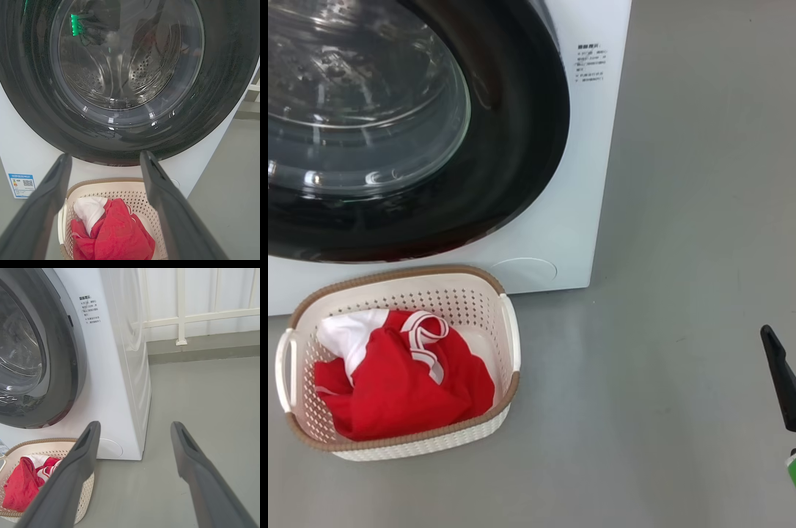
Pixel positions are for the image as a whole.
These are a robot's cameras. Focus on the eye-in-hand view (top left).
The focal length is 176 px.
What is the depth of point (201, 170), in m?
0.519
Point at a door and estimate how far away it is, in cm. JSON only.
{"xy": [126, 137], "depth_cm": 40.7}
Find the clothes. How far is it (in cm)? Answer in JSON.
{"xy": [114, 239], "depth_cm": 35.6}
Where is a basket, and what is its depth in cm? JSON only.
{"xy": [129, 189], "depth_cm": 51.2}
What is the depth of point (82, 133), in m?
0.387
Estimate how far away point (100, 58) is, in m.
0.355
